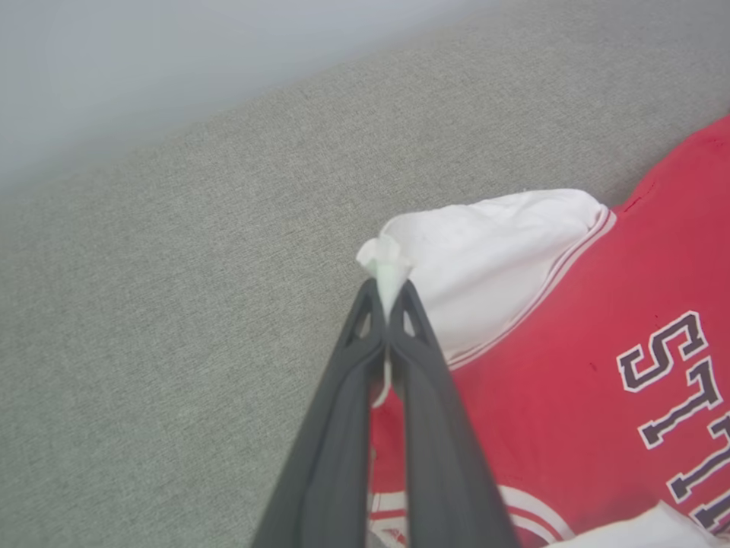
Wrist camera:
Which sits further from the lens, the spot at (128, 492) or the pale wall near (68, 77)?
pale wall near (68, 77)
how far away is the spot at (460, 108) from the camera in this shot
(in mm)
296
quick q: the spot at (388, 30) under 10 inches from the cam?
no
